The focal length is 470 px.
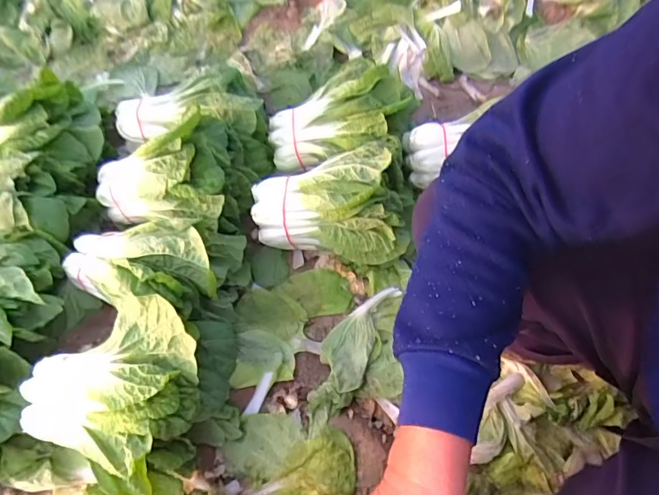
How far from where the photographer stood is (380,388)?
0.698 meters

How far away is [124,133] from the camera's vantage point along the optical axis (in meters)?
0.900

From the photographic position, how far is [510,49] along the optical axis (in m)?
1.017

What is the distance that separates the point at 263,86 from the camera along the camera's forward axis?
1.061 m

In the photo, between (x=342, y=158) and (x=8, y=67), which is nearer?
(x=342, y=158)

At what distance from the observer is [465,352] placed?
288 millimetres

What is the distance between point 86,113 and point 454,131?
0.692 m

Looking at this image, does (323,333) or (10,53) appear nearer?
(323,333)

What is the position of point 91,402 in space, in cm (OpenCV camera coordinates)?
(-30.5, 19.8, 60.0)

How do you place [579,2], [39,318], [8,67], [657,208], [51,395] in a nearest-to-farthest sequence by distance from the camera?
[657,208], [51,395], [39,318], [579,2], [8,67]

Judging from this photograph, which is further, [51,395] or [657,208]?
[51,395]

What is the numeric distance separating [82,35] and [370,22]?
704 millimetres

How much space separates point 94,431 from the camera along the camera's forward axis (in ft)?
1.984

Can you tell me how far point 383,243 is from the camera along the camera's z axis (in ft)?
2.433

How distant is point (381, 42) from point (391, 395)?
2.507ft

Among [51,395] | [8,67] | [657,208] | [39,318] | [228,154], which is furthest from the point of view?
[8,67]

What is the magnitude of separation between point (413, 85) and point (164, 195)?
1.931ft

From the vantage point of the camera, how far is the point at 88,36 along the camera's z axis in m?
1.144

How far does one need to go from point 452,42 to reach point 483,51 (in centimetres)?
7.2

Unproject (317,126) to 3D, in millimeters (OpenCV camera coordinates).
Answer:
(-21, -216, 837)

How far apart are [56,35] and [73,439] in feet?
3.236

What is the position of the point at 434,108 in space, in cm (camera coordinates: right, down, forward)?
(22.6, -29.8, 100.8)

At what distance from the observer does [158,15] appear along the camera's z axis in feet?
3.708
